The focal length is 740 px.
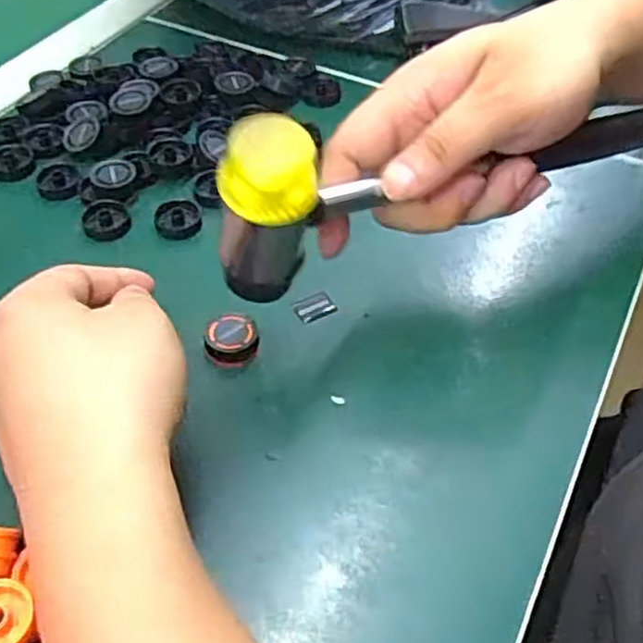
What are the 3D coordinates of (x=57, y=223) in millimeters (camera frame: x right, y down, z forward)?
(-146, -54, 412)

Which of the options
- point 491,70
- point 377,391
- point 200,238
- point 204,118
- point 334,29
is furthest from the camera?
point 334,29

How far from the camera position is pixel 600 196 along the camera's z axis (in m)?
0.449

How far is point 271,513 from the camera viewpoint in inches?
12.49

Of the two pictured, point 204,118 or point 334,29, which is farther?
point 334,29

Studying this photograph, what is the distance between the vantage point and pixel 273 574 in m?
0.304

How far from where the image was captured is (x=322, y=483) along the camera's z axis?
32.6cm

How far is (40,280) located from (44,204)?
0.491 feet

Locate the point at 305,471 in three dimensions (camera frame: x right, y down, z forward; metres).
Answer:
(-0.007, 0.066, 0.327)

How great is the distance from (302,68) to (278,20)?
0.040m

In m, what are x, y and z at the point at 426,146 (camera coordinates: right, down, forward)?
(0.041, -0.068, 0.289)

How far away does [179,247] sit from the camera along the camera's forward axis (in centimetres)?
39.4

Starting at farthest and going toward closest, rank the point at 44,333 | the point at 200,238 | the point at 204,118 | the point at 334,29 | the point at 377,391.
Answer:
the point at 334,29
the point at 204,118
the point at 200,238
the point at 377,391
the point at 44,333

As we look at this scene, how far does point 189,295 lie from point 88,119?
0.151 m

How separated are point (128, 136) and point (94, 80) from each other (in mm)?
65

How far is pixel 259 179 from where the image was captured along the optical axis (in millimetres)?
255

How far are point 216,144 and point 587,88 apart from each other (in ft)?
0.710

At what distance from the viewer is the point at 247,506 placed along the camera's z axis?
0.317 m

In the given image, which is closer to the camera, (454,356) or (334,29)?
(454,356)

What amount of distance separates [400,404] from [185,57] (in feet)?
0.995

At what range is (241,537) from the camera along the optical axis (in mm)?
310

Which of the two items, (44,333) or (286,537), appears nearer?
(44,333)

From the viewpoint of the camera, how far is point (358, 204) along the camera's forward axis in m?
0.302
